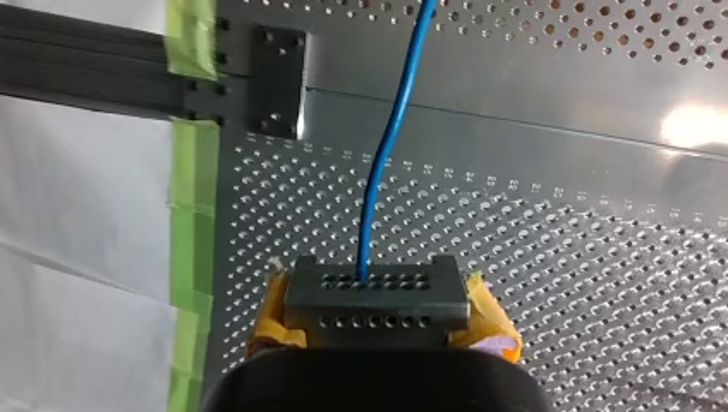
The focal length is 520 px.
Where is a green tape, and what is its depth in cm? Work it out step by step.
Pixel: (182, 52)
Edge pixels: (165, 40), (213, 40)
Size in pixels = 213 − 165 = 48 px
Actual size ≈ 4.7 cm
Distance from the camera = focal length × actual size / size in pixels = 520 × 4.7 / 48 = 50.9 cm
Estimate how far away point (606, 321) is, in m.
0.499
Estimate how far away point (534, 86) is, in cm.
45.1
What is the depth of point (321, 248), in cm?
53.6
